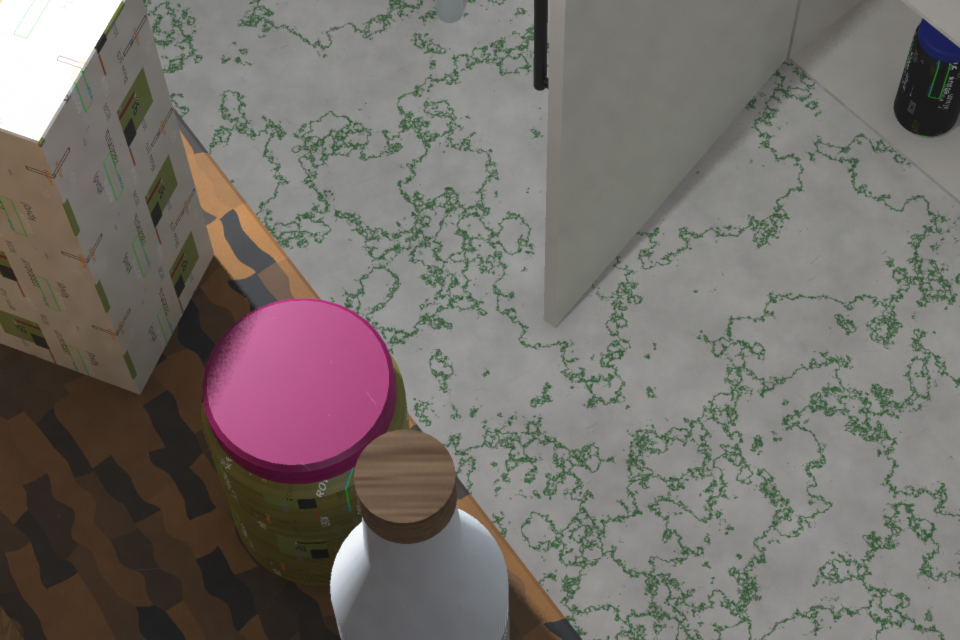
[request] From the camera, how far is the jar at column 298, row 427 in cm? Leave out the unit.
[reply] 71.9
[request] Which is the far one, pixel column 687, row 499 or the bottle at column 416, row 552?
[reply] pixel column 687, row 499
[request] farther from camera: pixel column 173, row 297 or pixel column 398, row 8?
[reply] pixel column 398, row 8
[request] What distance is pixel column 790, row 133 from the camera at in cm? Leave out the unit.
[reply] 203.2
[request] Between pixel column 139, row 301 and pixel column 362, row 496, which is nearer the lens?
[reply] pixel column 362, row 496
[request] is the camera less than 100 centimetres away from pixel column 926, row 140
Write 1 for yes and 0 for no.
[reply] 0
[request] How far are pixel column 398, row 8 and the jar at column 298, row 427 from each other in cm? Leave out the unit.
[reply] 144.2
